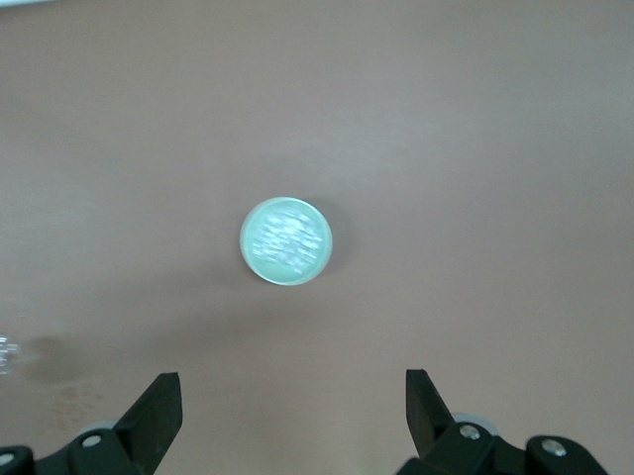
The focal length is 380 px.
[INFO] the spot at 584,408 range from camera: 69.3 cm
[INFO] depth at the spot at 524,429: 69.4 cm
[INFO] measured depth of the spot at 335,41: 61.0 cm
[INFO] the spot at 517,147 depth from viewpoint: 63.8 cm
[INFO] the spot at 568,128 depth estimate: 63.7 cm
